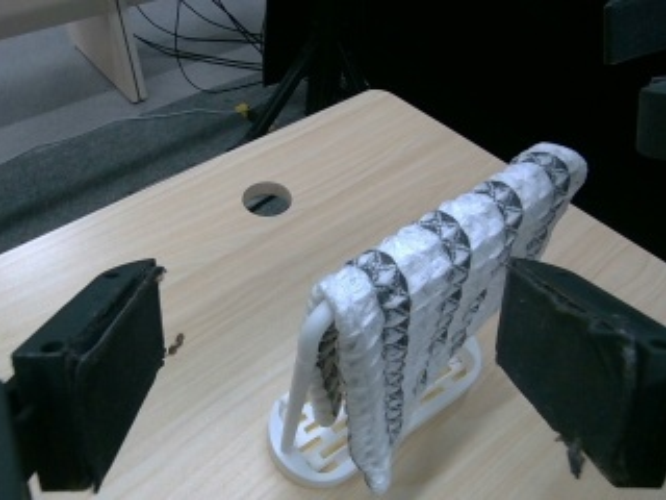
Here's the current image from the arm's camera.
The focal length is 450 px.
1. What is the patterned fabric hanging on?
The patterned fabric is draped over a white rack standing on the table.
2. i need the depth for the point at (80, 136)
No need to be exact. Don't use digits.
one thousand four hundred sixty-one millimetres
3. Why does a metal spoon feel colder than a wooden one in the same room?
Metal conducts heat away from your hand faster than wood does, so it feels colder even at the same temperature.
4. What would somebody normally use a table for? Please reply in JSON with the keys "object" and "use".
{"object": "table", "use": "providing a flat surface to put things on or work at"}
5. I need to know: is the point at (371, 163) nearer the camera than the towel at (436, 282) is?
no
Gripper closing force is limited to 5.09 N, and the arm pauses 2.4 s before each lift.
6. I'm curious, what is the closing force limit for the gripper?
The gripper's closing force is limited to 5.09 N.
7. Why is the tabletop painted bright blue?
The tabletop isn't blue; it has a light wood-grain finish.
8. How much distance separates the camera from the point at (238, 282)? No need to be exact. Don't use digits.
three hundred eighty-two millimetres
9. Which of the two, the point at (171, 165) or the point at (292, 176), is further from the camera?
the point at (171, 165)
